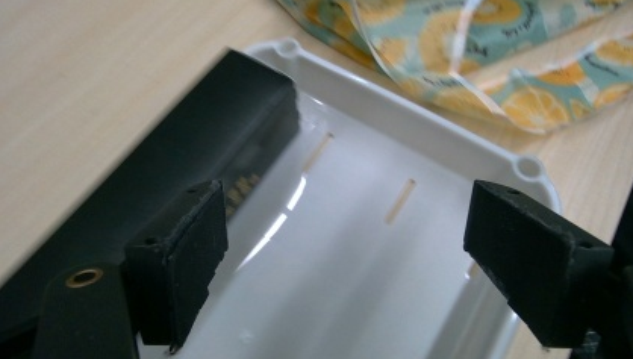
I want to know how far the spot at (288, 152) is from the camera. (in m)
Around 0.228 m.
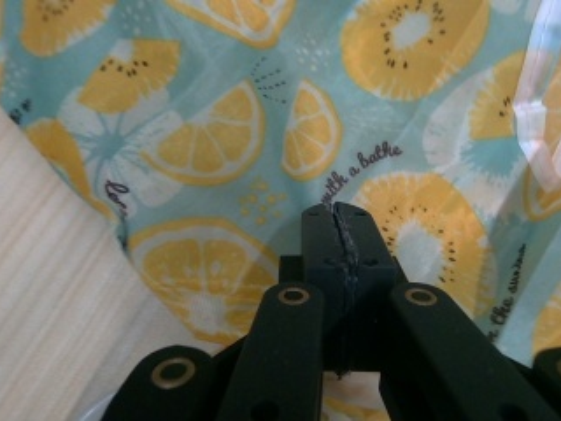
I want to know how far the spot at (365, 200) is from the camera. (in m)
Around 0.110 m.
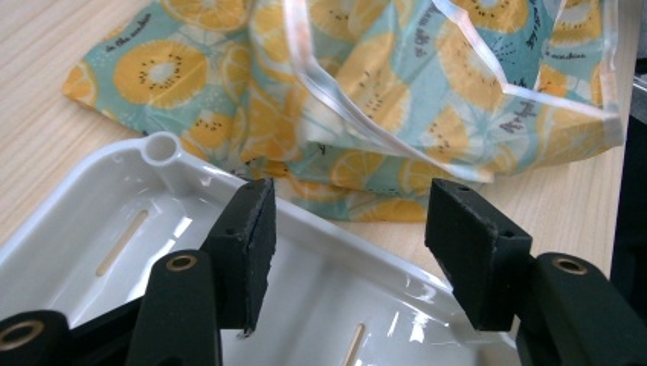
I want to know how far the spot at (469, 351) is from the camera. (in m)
Around 0.157 m.
